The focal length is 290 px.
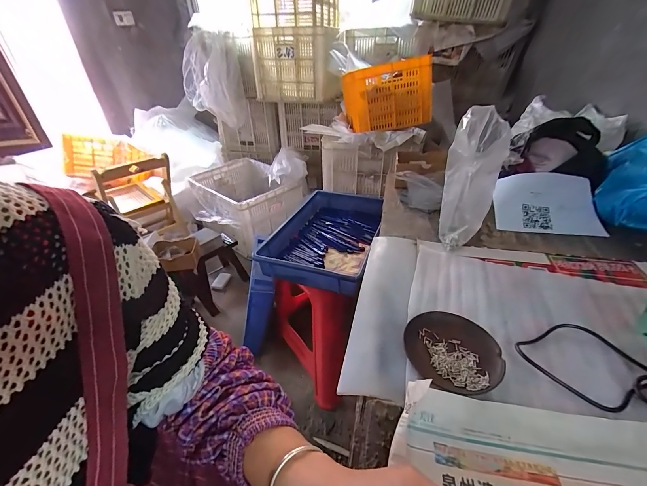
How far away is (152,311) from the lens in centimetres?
23.7

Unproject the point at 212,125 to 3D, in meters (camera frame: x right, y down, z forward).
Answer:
(-0.891, -0.938, 2.287)

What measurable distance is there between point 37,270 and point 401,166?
2.472ft

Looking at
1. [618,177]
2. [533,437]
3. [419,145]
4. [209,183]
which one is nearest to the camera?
[533,437]

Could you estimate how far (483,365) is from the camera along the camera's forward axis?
0.35 meters

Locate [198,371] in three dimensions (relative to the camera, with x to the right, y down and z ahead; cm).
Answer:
(-12.6, 13.0, 28.9)

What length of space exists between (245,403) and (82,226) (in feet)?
0.71

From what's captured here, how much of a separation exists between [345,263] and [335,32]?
1.31 meters

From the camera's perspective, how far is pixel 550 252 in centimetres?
54.2

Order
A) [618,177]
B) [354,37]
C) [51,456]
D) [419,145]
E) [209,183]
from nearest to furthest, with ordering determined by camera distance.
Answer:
1. [51,456]
2. [618,177]
3. [419,145]
4. [354,37]
5. [209,183]

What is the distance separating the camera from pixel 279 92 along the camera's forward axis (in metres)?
1.59

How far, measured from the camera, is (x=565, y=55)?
1123 mm

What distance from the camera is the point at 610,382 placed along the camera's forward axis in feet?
1.08

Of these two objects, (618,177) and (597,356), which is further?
(618,177)

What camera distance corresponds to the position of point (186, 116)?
7.171 feet

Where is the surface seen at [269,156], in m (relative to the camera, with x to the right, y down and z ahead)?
(-0.370, -0.599, 1.972)

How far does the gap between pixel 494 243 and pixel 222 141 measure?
1.87 meters

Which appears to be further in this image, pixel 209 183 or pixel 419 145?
pixel 209 183

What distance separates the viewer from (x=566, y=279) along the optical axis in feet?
1.55

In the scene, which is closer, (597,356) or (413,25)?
(597,356)

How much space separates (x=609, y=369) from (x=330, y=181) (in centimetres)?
120.0

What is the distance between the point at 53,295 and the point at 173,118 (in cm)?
239.5

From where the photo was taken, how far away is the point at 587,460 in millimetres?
273
